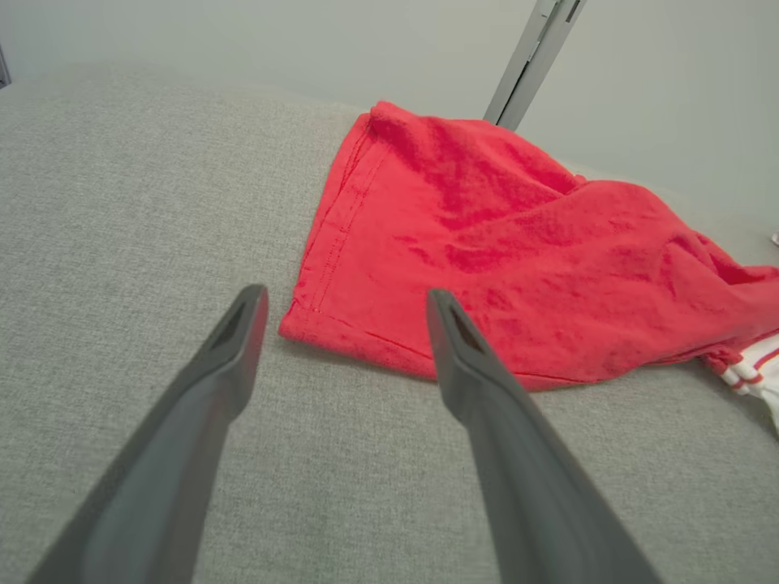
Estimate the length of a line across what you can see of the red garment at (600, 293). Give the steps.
Physical size ≈ 28.5 cm
Edges: (318, 210), (753, 338)
Size in pixels = √((753 − 318)² + (338 − 210)²) = 453 px
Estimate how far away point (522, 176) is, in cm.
28.2
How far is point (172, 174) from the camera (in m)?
0.271
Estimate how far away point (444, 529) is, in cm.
16.5
